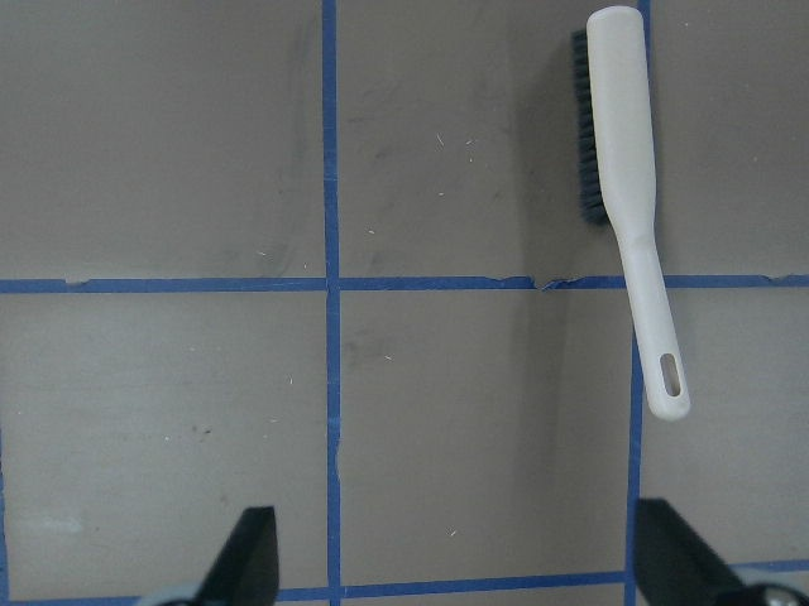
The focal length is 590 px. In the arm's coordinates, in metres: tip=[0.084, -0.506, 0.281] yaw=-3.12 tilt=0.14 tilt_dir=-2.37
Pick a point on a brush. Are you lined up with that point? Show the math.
Brush: pixel (626, 164)
Spot straight below the gripper: (389, 378)
Error right in the image ~ 0.158 m
Error up in the image ~ 0.147 m
Image right, in the arm's axes = (cos(yaw), sin(yaw)) = (cos(-3.12), sin(-3.12)) = (-1.000, -0.022)
Image up, in the arm's axes = (-sin(yaw), cos(yaw)) = (0.022, -1.000)
Move = error right * image right + error up * image up = 0.158 * (-1.000, -0.022) + 0.147 * (0.022, -1.000) = (-0.155, -0.150) m
Goal = tip + move = (0.084, -0.506) + (-0.155, -0.150) = (-0.071, -0.656) m
Distance to move = sqrt((-0.155)**2 + (-0.150)**2) = 0.216 m
Lined up (within 0.02 m)? 0.216 >= 0.02, so no
